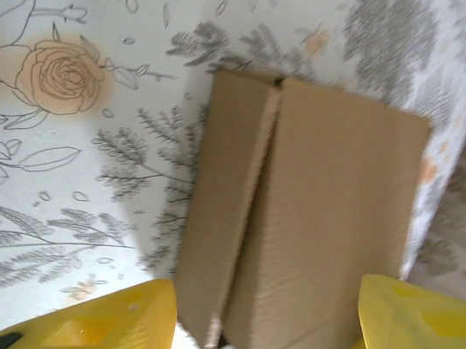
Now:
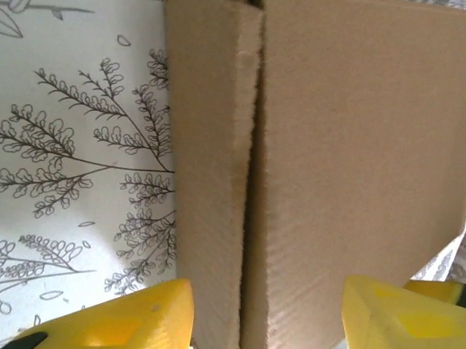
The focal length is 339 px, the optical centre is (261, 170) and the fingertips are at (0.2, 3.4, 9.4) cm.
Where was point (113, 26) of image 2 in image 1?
[184, 87]
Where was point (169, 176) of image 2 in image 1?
[194, 187]
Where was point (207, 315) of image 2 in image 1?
[200, 289]
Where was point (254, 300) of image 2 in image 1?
[245, 277]
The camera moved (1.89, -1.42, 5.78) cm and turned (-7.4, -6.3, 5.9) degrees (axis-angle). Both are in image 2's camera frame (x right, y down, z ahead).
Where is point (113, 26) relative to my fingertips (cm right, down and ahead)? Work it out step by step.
In image 1: (184, 87)
Lens distortion: small
Corrected for the turn = (184, 87) rotated by (7.4, 6.3, -5.9) degrees = (210, 48)
Shift in x = 210 − 113 = 97 px
Pixels from centre = 210 − 261 = -51 px
Depth = (focal length × move right − pixels from centre × move ahead) / shift = (339 × 1.89 − (-51) × 5.78) / 97 = (640.71 − (-294.78)) / 97 = 935.49 / 97 = 9.6 cm
Right of the camera = (x − centre x) × depth / focal length = (113 − 261) × 9.6 / 339 = -4.2 cm
Down from the camera = (y − centre y) × depth / focal length = (26 − 170) × 9.6 / 339 = -4.1 cm
Offset = (right, down, depth) − fingertips = (-4.2, -4.1, 9.6) − (0.2, 3.4, 9.4) = (-4.4, -7.5, 0.2) cm
Is that point where the fingertips would close? no
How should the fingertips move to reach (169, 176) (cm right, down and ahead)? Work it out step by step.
In image 1: (194, 187)
Lens distortion: small
Corrected for the turn = (194, 187) rotated by (7.4, 6.3, -5.9) degrees = (232, 148)
Shift in x = 232 − 169 = 63 px
Pixels from centre = 232 − 261 = -29 px
Depth = (focal length × move right − pixels from centre × move ahead) / shift = (339 × 1.89 − (-29) × 5.78) / 63 = (640.71 − (-167.62)) / 63 = 808.33 / 63 = 12.8 cm
Right of the camera = (x − centre x) × depth / focal length = (169 − 261) × 12.8 / 339 = -3.5 cm
Down from the camera = (y − centre y) × depth / focal length = (176 − 170) × 12.8 / 339 = 0.2 cm
Offset = (right, down, depth) − fingertips = (-3.5, 0.2, 12.8) − (0.2, 3.4, 9.4) = (-3.7, -3.2, 3.4) cm
Is that point where the fingertips would close? no
